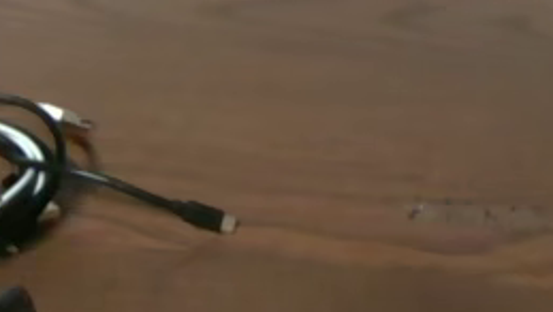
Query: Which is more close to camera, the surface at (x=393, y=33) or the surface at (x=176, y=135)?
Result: Going with the surface at (x=176, y=135).
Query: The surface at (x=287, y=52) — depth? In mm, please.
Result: I'd estimate 479 mm.
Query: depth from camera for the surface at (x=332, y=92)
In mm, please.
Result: Depth: 437 mm.
